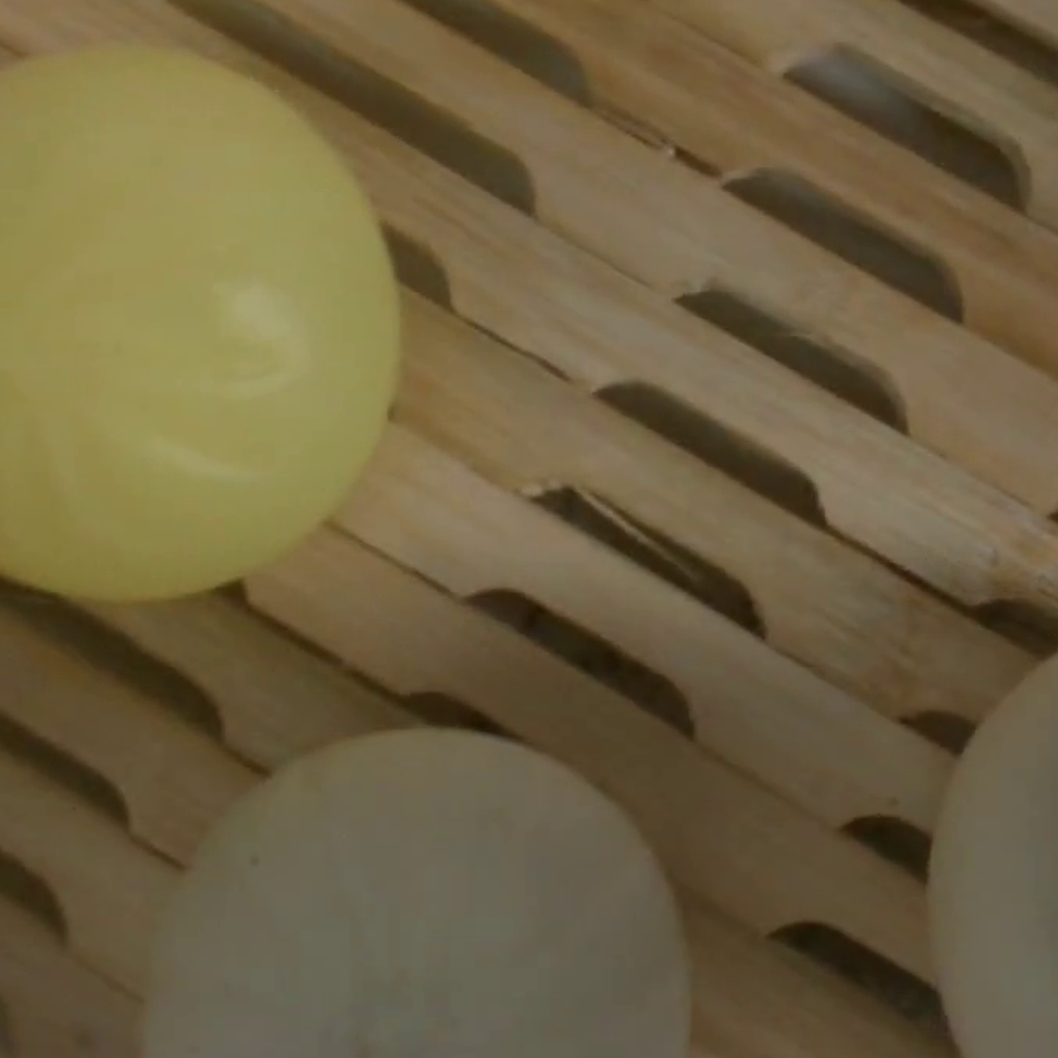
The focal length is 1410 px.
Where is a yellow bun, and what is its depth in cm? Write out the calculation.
Position in the image: (122, 289)
Edge pixels: (118, 49), (118, 599)
Size in pixels = 599 − 49 = 550 px
Actual size ≈ 5.6 cm
Depth = focal length × actual size / size in pixels = 1410 × 5.6 / 550 = 14.4 cm
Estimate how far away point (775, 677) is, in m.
0.16
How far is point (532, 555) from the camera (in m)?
0.16
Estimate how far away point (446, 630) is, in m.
0.16
